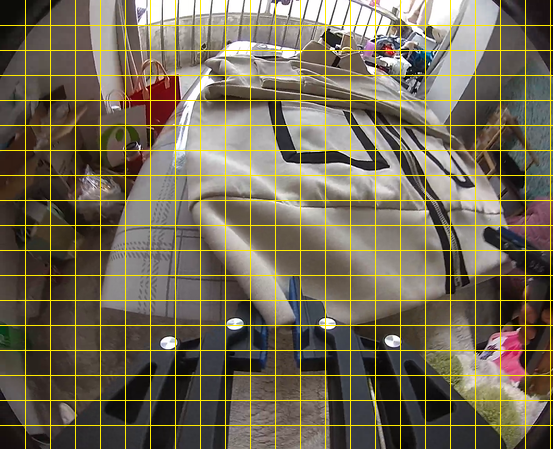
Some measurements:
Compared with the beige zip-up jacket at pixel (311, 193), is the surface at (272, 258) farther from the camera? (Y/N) N
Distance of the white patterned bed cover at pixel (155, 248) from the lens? 12.9 cm
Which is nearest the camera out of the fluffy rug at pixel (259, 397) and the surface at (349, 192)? the fluffy rug at pixel (259, 397)
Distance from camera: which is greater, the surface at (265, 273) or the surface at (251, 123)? the surface at (251, 123)
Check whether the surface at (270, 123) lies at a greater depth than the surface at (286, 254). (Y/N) Y
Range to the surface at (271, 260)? 12.8 cm
